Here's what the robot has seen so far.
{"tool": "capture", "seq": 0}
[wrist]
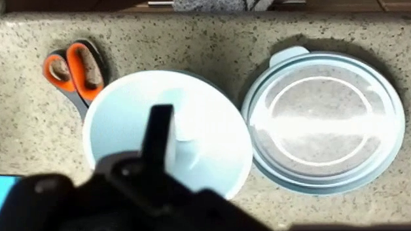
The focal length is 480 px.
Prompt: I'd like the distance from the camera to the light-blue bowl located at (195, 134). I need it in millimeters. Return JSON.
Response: {"result_mm": 584}

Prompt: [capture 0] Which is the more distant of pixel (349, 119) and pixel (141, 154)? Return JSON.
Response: {"result": "pixel (349, 119)"}

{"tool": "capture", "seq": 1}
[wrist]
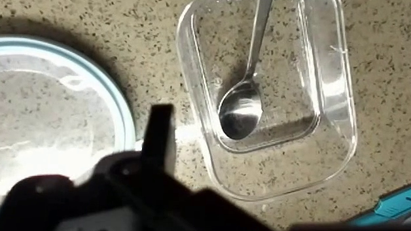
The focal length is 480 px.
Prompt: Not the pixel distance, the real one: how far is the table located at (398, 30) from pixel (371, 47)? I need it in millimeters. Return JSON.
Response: {"result_mm": 29}

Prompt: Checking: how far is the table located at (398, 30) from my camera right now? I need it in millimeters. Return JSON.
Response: {"result_mm": 431}

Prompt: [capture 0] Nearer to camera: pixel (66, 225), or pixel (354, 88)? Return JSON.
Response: {"result": "pixel (66, 225)"}

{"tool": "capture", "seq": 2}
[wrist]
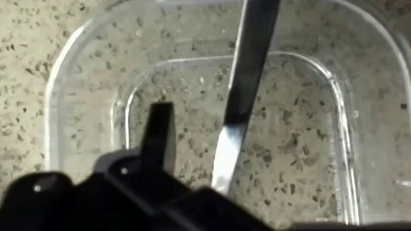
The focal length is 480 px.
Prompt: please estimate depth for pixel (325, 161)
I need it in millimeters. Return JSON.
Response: {"result_mm": 220}

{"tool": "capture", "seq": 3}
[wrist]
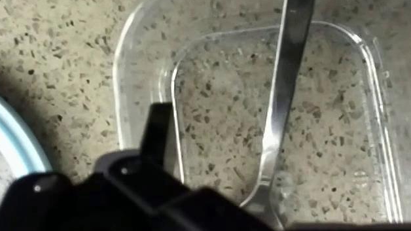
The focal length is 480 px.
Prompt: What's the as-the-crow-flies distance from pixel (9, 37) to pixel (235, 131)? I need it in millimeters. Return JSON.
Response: {"result_mm": 120}

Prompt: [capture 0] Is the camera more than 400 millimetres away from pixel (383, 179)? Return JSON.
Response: {"result": true}

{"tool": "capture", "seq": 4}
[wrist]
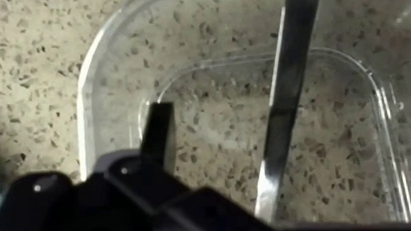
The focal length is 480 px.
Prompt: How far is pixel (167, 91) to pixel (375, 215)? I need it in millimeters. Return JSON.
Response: {"result_mm": 101}

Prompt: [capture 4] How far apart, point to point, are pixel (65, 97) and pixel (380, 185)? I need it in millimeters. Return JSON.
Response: {"result_mm": 139}

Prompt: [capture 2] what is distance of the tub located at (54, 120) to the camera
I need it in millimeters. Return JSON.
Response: {"result_mm": 222}

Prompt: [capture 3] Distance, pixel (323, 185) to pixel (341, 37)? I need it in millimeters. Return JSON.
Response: {"result_mm": 74}

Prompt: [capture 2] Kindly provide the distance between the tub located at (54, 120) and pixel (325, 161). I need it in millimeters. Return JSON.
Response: {"result_mm": 125}

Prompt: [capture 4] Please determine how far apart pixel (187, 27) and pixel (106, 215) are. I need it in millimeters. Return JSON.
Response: {"result_mm": 118}

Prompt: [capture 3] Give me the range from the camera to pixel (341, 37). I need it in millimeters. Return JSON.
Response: {"result_mm": 236}

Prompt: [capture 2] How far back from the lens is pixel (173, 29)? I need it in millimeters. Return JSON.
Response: {"result_mm": 224}

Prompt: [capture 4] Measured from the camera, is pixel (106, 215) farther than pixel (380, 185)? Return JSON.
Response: {"result": false}

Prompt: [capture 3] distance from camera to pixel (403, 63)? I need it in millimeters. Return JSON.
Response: {"result_mm": 236}

